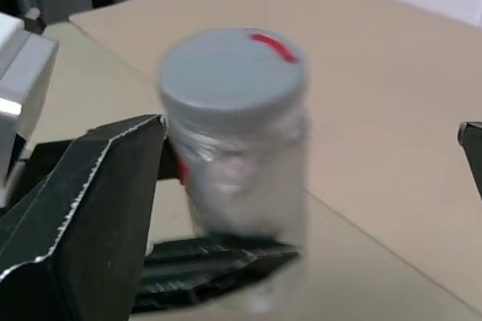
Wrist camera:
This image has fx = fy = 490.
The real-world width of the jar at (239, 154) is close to 42 mm.
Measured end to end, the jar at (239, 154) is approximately 69 mm.
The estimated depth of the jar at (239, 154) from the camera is 147 mm.
